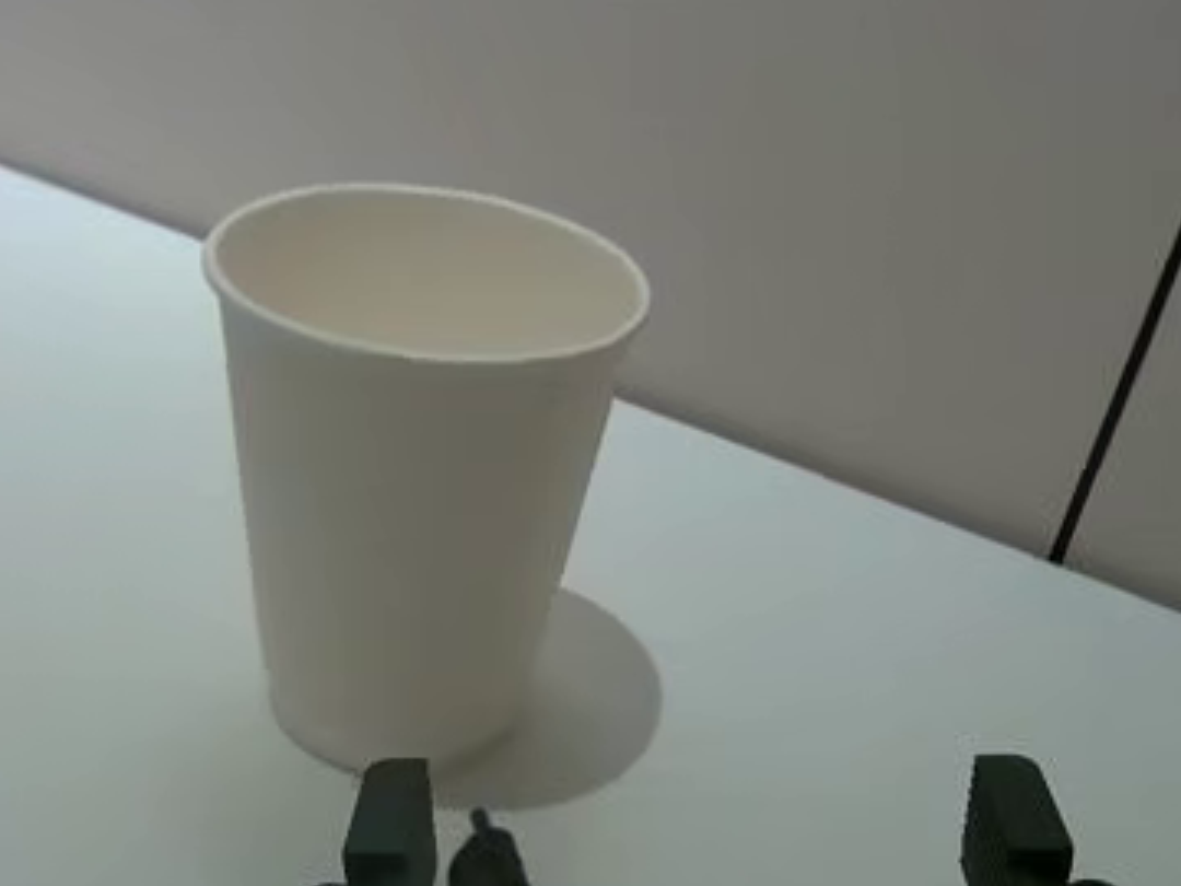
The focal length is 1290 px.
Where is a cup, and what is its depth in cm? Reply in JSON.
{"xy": [421, 474], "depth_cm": 24.1}
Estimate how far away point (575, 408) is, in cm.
24.7
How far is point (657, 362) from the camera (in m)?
0.465
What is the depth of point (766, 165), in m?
0.413
